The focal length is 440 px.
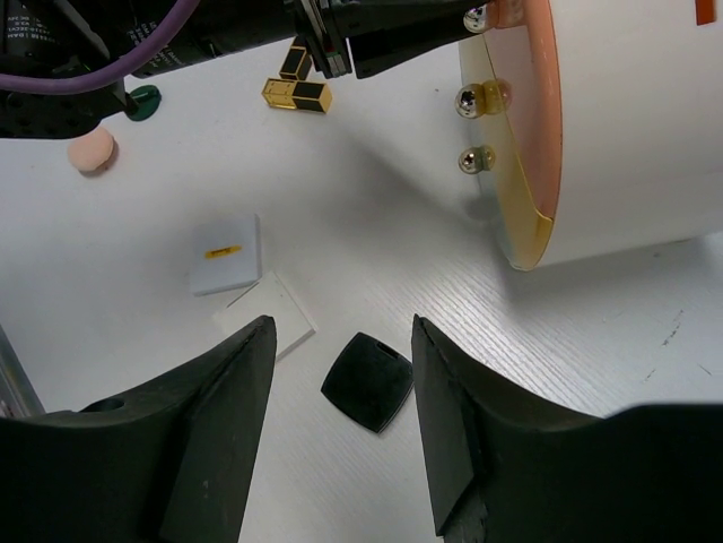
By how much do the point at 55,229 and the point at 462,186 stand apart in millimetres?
483

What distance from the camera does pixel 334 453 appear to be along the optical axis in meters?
0.380

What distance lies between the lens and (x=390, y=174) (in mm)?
451

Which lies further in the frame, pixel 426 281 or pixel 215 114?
pixel 215 114

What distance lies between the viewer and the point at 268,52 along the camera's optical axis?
0.543m

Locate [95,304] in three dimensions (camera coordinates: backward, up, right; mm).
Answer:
(-485, -30, -295)

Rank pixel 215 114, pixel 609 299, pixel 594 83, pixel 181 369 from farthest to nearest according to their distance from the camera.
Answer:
pixel 215 114 > pixel 609 299 > pixel 594 83 > pixel 181 369

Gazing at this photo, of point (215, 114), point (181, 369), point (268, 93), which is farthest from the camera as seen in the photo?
point (215, 114)

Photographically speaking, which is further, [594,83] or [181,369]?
[594,83]

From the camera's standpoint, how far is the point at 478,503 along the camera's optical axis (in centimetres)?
7.1

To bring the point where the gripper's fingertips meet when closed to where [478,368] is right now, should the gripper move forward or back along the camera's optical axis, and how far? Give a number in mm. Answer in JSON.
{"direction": "back", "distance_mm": 49}

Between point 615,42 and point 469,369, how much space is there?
156 millimetres

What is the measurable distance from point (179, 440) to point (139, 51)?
0.715 ft

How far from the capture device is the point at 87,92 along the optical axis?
23.7 cm

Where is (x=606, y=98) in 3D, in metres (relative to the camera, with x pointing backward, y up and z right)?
(-0.181, 0.074, 0.101)

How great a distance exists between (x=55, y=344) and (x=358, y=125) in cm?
41.0

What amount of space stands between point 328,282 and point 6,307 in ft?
1.298

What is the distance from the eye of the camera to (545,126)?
0.190 metres

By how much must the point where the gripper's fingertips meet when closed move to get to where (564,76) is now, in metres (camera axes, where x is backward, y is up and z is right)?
(-0.029, 0.099, 0.089)

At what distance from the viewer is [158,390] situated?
0.278 feet

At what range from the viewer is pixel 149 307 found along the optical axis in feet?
1.536

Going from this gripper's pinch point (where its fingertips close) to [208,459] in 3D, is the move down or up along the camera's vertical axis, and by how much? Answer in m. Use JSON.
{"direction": "down", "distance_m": 0.018}

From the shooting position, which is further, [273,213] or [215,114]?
[215,114]

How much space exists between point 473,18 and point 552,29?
0.063 metres

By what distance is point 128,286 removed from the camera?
48.3cm

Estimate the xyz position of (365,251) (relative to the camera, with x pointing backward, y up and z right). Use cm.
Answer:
(-43.1, 2.6, 0.4)

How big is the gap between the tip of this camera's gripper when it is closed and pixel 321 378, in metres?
0.266
